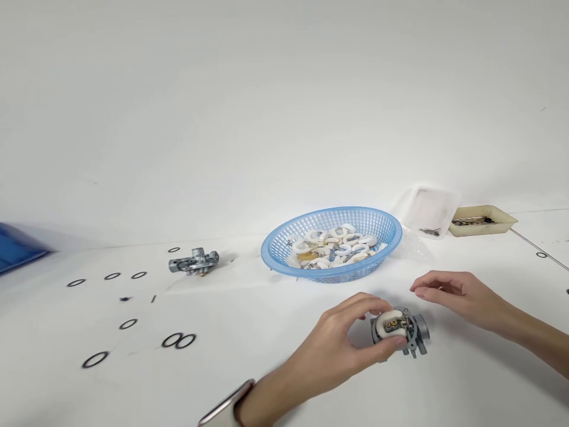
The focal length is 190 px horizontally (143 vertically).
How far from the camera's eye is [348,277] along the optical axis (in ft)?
1.108

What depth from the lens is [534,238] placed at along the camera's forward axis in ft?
0.813

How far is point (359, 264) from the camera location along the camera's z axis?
305 millimetres

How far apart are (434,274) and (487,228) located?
1.022 feet

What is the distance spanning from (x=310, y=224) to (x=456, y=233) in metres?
0.388

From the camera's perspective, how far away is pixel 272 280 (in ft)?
1.514

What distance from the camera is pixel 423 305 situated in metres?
0.253

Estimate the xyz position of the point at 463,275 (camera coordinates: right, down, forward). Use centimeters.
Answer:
(20.8, 10.8, 17.0)

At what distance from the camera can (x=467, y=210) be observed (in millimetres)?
399

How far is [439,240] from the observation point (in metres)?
0.365

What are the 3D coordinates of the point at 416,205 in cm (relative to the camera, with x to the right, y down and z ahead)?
(32.9, -2.9, 43.0)

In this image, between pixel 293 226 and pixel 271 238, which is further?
pixel 293 226

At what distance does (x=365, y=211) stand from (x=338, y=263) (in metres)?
0.191

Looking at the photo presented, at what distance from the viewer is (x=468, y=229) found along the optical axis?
334mm

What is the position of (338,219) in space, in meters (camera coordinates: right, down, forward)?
(0.132, 0.022, 0.524)

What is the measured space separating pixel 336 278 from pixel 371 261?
0.082 metres

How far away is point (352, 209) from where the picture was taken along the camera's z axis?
49.9 centimetres

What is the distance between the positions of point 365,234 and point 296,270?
231mm

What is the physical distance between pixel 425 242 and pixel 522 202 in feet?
1.316
